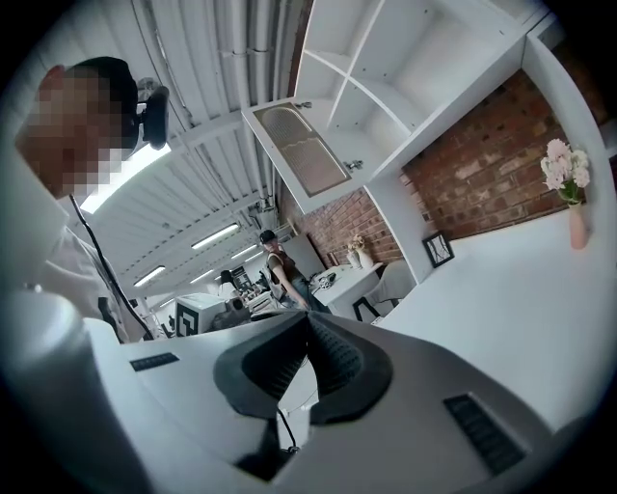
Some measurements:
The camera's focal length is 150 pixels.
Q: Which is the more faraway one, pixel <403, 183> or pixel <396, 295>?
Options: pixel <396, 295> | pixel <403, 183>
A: pixel <396, 295>
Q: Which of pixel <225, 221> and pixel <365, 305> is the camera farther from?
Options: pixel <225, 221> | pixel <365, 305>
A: pixel <225, 221>
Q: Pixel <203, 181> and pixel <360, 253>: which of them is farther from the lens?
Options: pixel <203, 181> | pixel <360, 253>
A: pixel <203, 181>
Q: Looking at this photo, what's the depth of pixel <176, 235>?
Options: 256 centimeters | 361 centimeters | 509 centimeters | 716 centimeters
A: 256 centimeters
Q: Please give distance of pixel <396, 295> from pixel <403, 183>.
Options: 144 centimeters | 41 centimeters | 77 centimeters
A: 77 centimeters
